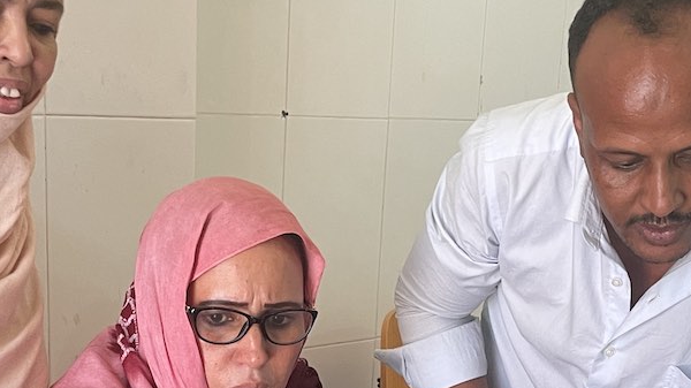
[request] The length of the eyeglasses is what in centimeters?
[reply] 12
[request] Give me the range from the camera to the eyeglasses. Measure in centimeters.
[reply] 184
